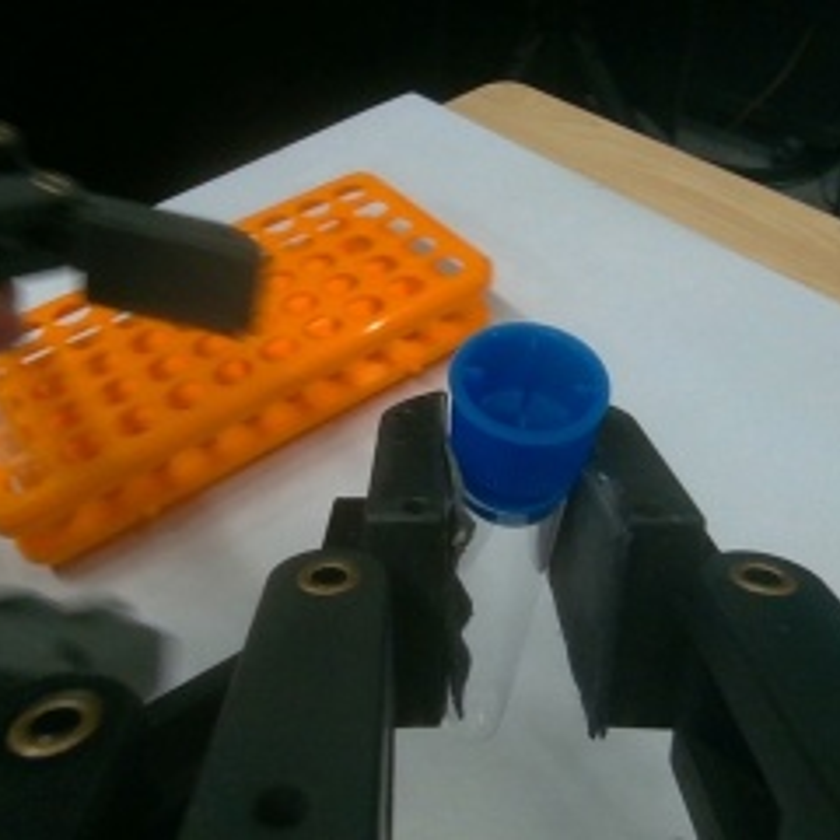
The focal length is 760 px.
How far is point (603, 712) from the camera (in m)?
0.082
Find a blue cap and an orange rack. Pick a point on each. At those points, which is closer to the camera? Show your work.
Blue cap: pixel (526, 376), depth ≈ 8.2 cm
Orange rack: pixel (131, 407), depth ≈ 31.5 cm
Depths: 8.2 < 31.5
Closer: blue cap
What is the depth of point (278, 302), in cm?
35.5
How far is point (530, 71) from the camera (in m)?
1.523
